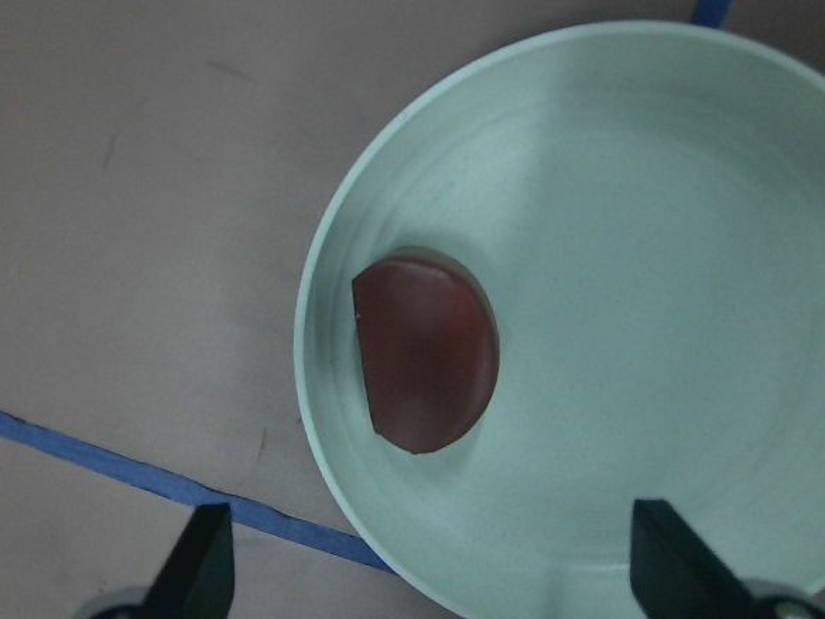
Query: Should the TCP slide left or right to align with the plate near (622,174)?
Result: Right
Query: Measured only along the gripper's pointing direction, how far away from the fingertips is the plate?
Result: 6.1cm
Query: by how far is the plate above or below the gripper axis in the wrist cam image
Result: Up 8.7cm
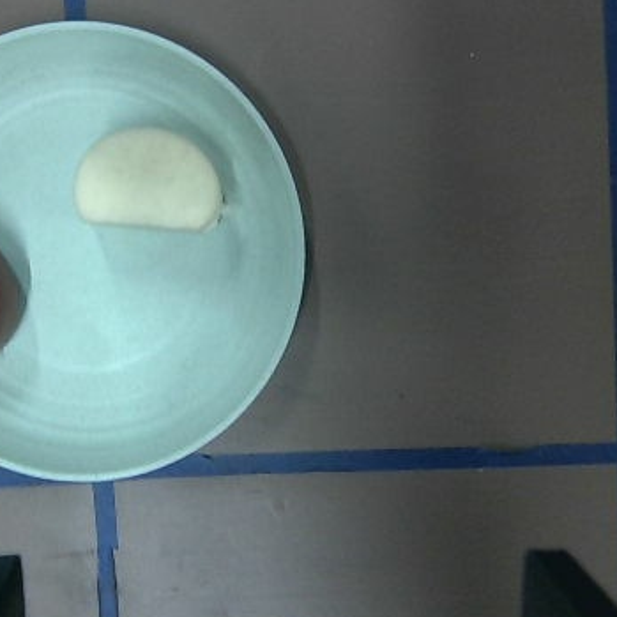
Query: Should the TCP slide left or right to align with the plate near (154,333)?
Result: Left
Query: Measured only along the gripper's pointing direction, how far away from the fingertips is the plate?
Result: 22.1cm
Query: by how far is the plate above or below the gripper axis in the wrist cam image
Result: Up 0.9cm
